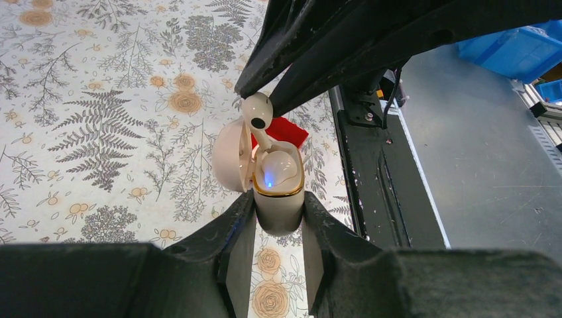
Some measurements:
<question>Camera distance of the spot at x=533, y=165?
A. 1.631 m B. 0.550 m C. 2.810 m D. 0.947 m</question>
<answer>B. 0.550 m</answer>
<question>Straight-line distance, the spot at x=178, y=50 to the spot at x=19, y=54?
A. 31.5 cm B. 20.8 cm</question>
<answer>B. 20.8 cm</answer>
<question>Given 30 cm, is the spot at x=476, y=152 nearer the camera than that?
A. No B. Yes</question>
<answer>A. No</answer>
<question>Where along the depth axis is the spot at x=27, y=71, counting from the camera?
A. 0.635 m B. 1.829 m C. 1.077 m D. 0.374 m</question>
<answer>D. 0.374 m</answer>
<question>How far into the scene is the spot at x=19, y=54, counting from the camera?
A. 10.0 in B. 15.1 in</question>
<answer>B. 15.1 in</answer>
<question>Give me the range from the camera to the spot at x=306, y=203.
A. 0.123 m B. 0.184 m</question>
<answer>A. 0.123 m</answer>
